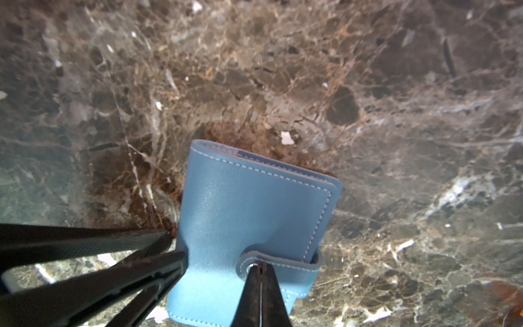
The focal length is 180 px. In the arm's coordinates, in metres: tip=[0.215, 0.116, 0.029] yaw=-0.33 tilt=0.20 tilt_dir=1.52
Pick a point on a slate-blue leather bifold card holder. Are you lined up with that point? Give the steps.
Slate-blue leather bifold card holder: at (255, 203)
Going straight down, the gripper lands at: (259, 245)
Offset right in the picture ~ -0.001 m
Offset up in the picture ~ 0.036 m
Picture right, in the arm's axes = (cos(yaw), sin(yaw)) = (cos(-0.33), sin(-0.33)) = (0.946, -0.324)
Picture up, in the arm's axes = (-sin(yaw), cos(yaw)) = (0.324, 0.946)
Move = offset right * picture right + offset up * picture up = -0.001 * (0.946, -0.324) + 0.036 * (0.324, 0.946) = (0.011, 0.034) m
Target = tip + move = (0.215, 0.116) + (0.011, 0.034) = (0.226, 0.150) m
Length of the move = sqrt(0.011**2 + 0.034**2) = 0.036 m
Lined up (within 0.02 m)? 0.036 >= 0.02, so no
